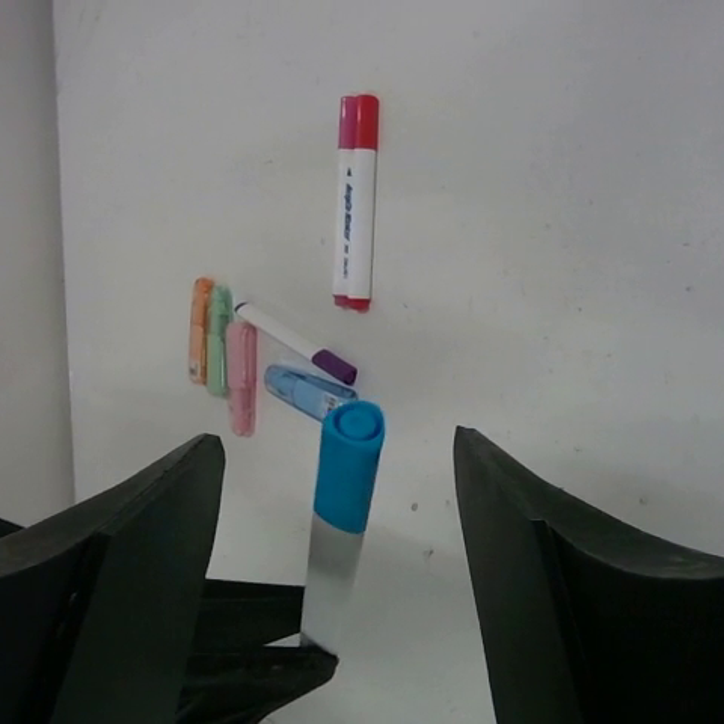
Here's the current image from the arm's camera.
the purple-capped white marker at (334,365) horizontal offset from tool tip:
0.9 centimeters left
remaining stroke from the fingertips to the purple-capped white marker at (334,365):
15.8 centimeters
